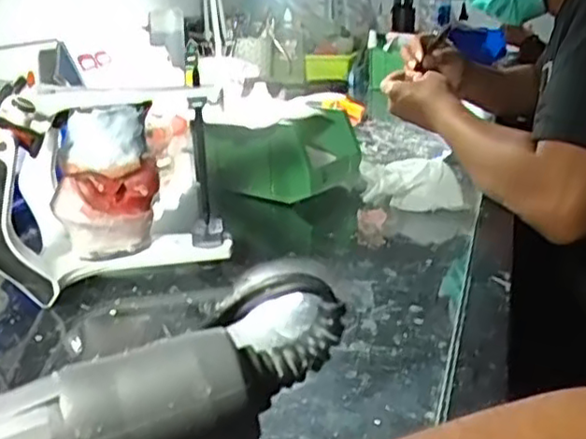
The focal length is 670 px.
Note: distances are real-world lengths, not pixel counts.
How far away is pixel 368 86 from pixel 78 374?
1522mm

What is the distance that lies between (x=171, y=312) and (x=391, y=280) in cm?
17.0

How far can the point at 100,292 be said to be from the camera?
1.728 ft

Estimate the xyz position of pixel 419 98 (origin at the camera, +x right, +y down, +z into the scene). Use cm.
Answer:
(16.6, -16.0, 88.7)

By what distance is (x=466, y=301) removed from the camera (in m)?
0.49

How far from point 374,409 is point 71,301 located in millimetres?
269

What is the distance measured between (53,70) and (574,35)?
0.76 m

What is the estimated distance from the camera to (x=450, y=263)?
1.823 ft

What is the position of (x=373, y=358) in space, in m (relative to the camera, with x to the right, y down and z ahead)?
(0.050, 0.086, 0.419)

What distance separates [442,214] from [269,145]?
0.20 metres

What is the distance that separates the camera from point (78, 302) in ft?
1.72

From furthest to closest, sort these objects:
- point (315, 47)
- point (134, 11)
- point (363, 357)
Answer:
1. point (315, 47)
2. point (134, 11)
3. point (363, 357)

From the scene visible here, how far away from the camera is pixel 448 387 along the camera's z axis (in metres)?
0.39

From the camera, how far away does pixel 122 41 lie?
1.36 m

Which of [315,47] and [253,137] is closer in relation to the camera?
[253,137]

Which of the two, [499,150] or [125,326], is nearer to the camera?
[125,326]

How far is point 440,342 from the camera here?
43.4 centimetres

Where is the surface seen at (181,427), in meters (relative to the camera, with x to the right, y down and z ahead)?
(-0.021, 0.039, 0.126)

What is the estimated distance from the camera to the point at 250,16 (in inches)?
68.13

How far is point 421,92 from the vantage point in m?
0.89

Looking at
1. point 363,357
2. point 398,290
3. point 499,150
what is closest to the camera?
point 363,357

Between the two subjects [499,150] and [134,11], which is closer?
[499,150]

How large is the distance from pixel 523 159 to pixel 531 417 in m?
0.45
